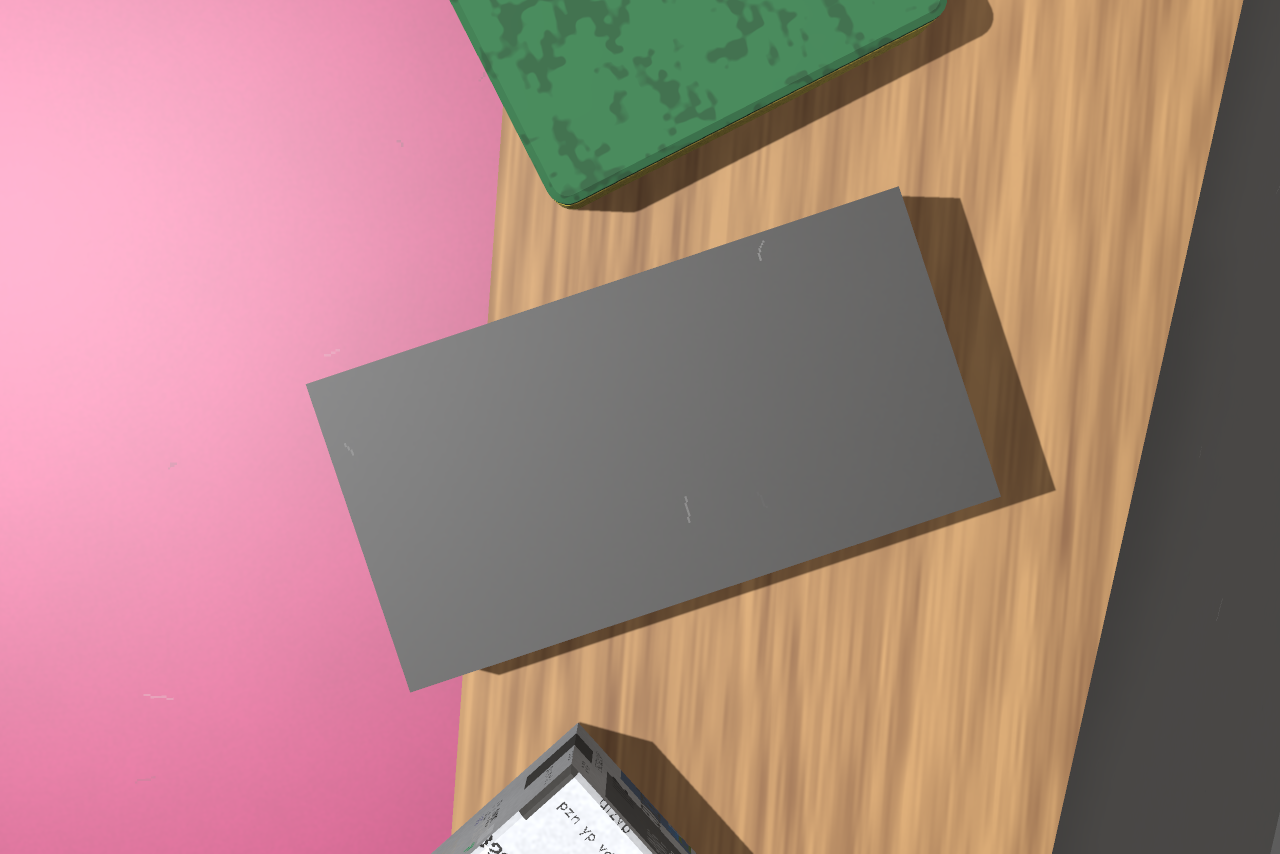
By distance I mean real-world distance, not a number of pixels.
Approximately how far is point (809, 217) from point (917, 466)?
0.035m

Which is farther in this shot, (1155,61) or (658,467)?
(1155,61)

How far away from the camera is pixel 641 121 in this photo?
0.378 meters

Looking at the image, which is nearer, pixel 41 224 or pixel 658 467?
pixel 658 467

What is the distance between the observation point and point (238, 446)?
0.412 meters

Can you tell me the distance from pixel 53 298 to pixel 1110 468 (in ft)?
0.494

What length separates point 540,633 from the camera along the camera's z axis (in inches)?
14.76

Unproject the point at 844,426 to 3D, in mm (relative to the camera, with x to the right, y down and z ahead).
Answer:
(26, 0, 373)

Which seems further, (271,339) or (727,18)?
(271,339)

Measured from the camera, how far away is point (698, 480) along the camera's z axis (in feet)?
1.226

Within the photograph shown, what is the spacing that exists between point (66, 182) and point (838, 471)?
0.391ft

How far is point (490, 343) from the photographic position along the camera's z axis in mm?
373

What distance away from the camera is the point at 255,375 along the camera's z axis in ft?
1.350

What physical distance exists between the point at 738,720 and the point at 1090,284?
0.258 ft

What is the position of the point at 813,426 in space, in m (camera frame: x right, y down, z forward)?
(0.022, 0.000, 0.373)

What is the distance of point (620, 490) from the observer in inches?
14.72

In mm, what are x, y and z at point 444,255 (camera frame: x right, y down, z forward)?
(-28, -24, 411)

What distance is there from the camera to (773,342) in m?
0.373

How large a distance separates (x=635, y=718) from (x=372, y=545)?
56 mm

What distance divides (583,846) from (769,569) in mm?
43

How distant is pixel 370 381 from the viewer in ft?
1.225
